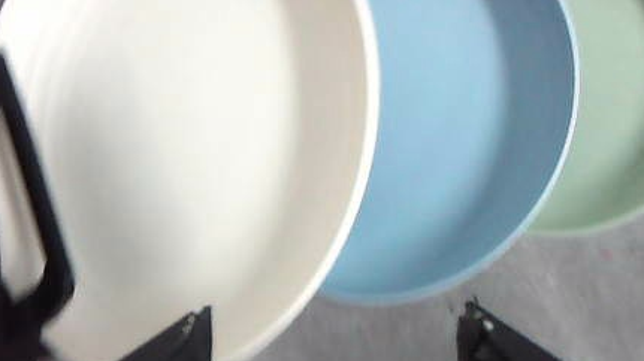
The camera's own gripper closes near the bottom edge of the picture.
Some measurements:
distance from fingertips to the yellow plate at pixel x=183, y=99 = 0.198 m
